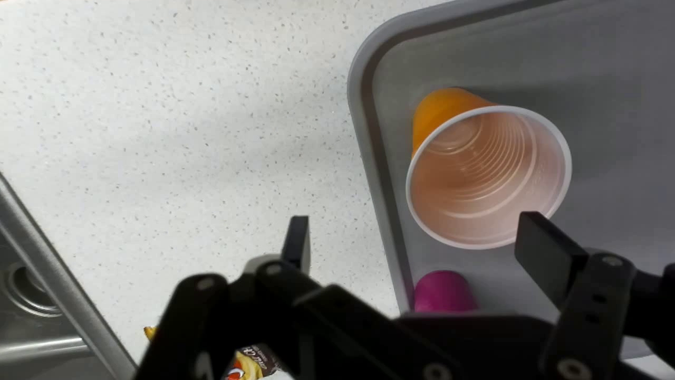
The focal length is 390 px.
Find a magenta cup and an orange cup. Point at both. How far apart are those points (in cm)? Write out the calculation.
Magenta cup: pixel (444, 293), depth ≈ 38.2 cm
Orange cup: pixel (488, 179), depth ≈ 28.8 cm
Difference across the image ≈ 11.0 cm
Depth difference = 38.2 - 28.8 = 9.4 cm
Distance = √(difference across the image² + depth difference²) = √(11.0² + 9.4²) = 14.5 cm
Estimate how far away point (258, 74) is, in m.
0.322
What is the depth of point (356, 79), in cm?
31.4
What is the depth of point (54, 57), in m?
0.322
